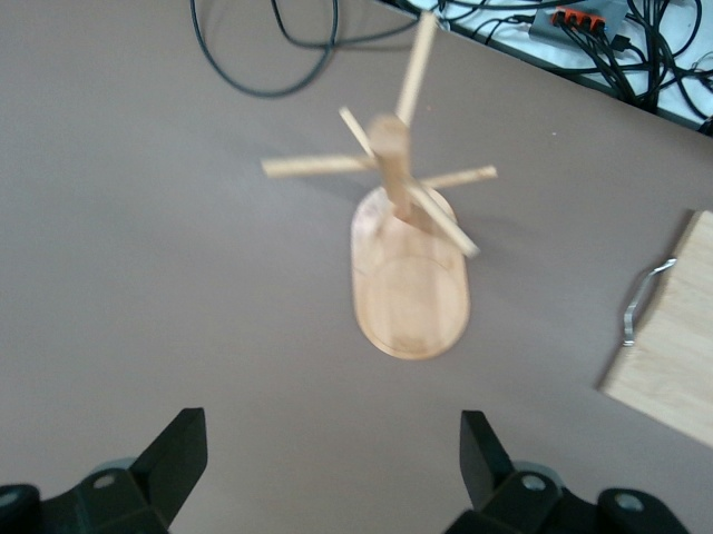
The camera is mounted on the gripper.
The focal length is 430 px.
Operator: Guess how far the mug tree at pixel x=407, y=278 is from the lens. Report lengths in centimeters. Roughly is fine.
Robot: 53cm.
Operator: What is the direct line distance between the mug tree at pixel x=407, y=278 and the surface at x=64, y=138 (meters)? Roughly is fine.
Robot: 0.52m.
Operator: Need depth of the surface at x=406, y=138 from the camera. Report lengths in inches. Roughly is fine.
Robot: 10in.
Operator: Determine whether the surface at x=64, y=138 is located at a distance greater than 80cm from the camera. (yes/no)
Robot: No.
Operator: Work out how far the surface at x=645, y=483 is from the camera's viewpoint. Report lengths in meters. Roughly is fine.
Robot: 0.51m.
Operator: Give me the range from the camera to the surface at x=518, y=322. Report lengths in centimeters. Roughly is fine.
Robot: 53cm.
